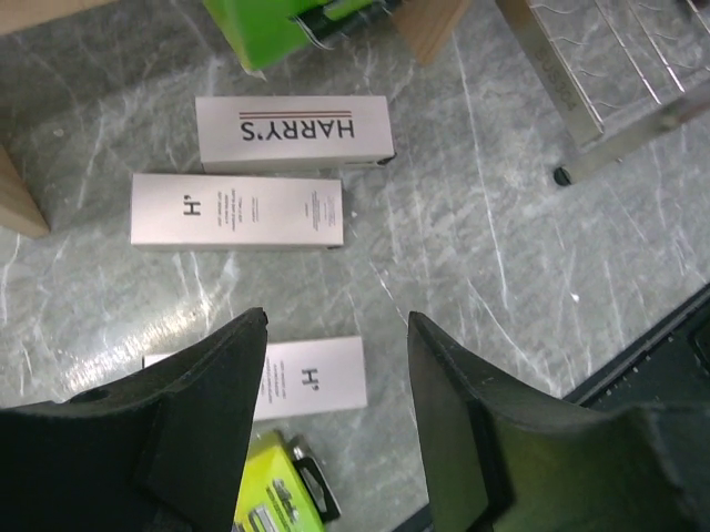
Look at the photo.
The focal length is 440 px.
State the distance between the gripper fingertips and the white box located at [308, 377].
A) 42 cm
B) 5 cm
C) 10 cm
D) 20 cm

D

